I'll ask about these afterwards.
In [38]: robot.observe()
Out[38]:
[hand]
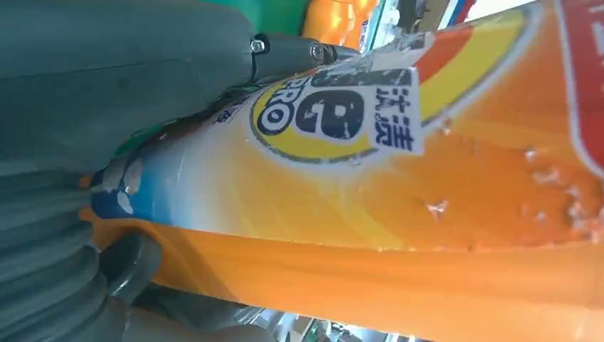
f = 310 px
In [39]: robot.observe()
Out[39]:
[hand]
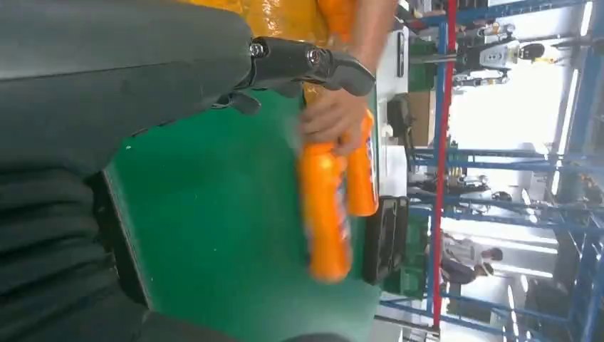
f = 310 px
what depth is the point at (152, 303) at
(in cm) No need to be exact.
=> Roughly 28 cm
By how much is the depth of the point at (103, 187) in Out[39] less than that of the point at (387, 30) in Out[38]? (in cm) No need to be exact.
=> 68 cm
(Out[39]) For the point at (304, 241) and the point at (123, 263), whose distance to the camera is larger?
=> The point at (304, 241)
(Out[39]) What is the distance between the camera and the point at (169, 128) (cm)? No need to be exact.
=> Roughly 29 cm
